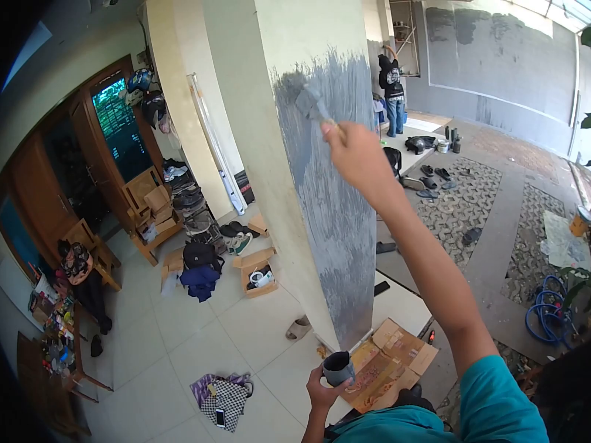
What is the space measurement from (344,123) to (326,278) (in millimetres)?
455

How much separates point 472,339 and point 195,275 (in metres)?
2.022

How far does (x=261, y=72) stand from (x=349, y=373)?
648 millimetres

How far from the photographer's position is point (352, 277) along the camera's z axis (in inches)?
28.81

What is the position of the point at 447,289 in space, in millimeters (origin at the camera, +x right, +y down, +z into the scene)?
(187, 87, 229)

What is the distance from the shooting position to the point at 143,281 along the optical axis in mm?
1945

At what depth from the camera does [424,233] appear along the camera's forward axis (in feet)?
0.778

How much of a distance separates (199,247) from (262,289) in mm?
656

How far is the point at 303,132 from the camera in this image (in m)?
0.384

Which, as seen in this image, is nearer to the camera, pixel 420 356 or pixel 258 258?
pixel 420 356

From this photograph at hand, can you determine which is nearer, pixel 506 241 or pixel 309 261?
pixel 309 261

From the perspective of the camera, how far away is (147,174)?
7.053 feet

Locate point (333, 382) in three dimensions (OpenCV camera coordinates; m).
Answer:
(0.080, 0.401, 0.454)

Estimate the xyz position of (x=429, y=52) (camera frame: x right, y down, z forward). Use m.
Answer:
(2.593, -3.499, 3.051)

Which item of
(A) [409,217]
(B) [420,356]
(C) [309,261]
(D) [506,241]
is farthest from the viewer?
(D) [506,241]

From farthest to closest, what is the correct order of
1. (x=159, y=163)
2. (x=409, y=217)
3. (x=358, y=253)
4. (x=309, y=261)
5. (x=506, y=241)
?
(x=159, y=163), (x=506, y=241), (x=358, y=253), (x=309, y=261), (x=409, y=217)

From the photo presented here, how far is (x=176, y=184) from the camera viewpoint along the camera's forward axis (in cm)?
223.1

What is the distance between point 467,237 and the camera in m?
1.635

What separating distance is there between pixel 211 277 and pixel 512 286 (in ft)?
8.508

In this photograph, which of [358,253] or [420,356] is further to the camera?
[420,356]

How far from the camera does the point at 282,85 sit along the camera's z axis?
317mm

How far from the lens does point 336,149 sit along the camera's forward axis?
278 mm

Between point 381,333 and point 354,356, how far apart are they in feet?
0.746
